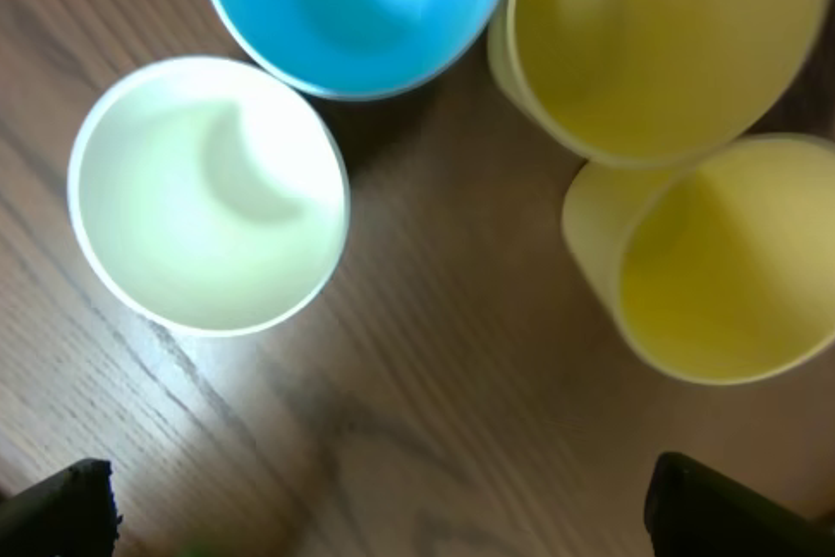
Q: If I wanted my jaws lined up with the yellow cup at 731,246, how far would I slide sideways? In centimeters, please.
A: The TCP must translate sideways to align with the yellow cup at 731,246, by 13.5 cm right.
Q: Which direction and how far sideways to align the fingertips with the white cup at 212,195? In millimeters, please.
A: The side-to-side move that centers the gripper on the white cup at 212,195 is 66 mm left.
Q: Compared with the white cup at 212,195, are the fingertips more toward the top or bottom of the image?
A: The fingertips are nearer the bottom of the image than the white cup at 212,195.
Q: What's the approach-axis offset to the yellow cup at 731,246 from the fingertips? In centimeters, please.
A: Along where the gripper points, the separation between its tips and the yellow cup at 731,246 is 12.2 cm.
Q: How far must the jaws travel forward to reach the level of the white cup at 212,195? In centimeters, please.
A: The along-axis distance from the fingertips to the white cup at 212,195 works out to 15.7 cm.
